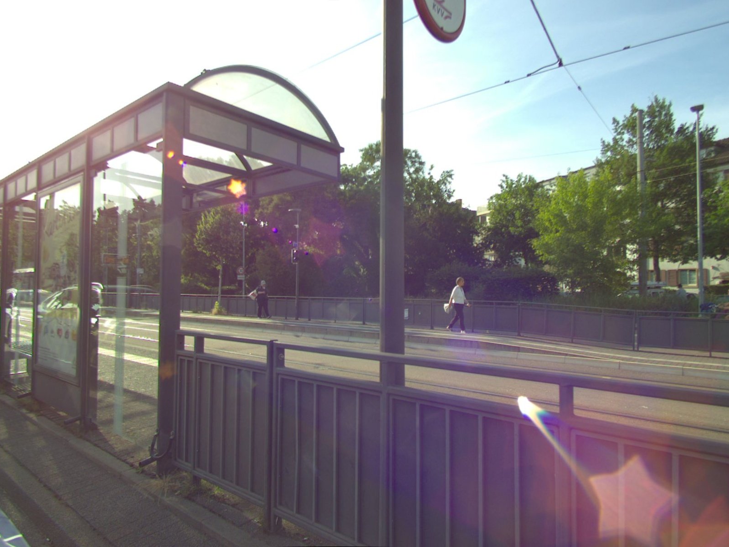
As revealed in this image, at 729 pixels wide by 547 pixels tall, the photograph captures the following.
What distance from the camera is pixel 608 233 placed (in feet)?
80.3

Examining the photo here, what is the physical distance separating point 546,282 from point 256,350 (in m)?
18.1

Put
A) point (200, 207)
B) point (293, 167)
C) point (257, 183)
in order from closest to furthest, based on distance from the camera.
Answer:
point (293, 167), point (257, 183), point (200, 207)

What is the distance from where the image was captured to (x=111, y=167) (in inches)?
156

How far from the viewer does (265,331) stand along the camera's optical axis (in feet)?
52.1

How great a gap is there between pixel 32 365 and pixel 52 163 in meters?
3.67

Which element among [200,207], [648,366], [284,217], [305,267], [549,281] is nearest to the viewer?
[200,207]

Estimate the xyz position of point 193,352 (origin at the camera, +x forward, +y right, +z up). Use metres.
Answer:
(10.85, -4.18, -1.88)

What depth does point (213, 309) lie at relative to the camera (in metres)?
21.8

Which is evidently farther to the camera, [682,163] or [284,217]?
[682,163]

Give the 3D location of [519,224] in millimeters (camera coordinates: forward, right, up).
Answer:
(29774, 9844, 3019)

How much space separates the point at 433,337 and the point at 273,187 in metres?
7.89

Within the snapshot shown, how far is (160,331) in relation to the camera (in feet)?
56.2

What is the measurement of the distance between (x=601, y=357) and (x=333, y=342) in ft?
23.0

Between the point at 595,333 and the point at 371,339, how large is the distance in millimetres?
5888

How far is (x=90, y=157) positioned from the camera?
12.4 feet

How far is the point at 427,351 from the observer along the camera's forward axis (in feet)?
38.3

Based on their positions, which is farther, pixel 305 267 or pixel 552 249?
pixel 305 267

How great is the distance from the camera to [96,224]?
3906 millimetres

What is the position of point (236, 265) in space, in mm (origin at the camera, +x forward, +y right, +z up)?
(38054, -10961, 665)

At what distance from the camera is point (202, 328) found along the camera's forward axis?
18051 millimetres

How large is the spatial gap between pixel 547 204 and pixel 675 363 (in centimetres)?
1856

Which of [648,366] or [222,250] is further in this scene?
[222,250]
